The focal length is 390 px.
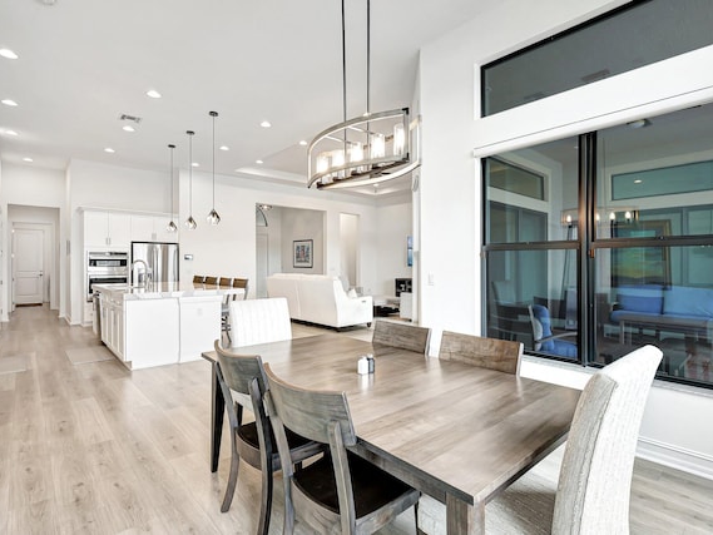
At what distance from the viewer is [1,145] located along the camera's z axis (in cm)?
668

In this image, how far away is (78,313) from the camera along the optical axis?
761 centimetres

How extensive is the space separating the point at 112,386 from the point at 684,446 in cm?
476

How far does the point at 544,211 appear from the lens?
9.99 ft

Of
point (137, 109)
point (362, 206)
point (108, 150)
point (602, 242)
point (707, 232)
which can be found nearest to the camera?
point (707, 232)

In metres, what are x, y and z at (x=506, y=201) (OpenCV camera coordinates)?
(1.29, -0.57, 3.27)

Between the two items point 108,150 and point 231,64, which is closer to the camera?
point 231,64

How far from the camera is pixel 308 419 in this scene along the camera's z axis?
1224mm

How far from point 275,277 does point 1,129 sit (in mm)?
4689

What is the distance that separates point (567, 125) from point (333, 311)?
4.75m

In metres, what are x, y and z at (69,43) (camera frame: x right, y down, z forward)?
(-2.58, -2.02, 3.63)

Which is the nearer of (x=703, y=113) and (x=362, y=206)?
(x=703, y=113)

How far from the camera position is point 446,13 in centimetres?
319

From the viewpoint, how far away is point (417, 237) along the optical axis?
13.1ft

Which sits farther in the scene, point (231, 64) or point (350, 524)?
point (231, 64)

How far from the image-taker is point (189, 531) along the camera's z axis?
1859 millimetres

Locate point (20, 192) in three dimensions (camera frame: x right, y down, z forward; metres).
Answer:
(-6.74, -1.51, 8.14)

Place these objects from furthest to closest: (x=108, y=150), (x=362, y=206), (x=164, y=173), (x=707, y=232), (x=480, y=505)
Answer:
(x=362, y=206), (x=164, y=173), (x=108, y=150), (x=707, y=232), (x=480, y=505)

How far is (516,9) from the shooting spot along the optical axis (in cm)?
301

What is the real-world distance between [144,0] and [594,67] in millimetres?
3390

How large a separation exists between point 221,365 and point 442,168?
261 centimetres

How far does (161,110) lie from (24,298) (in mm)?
8896

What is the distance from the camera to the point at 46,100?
4.86m
